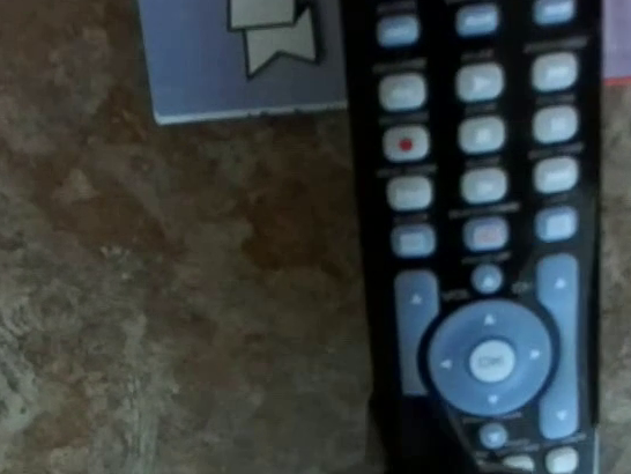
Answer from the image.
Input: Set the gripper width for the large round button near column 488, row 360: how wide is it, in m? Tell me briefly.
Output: Maybe 0.023 m.
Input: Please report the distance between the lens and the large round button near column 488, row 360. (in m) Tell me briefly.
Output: The large round button near column 488, row 360 sits about 0.158 m away.
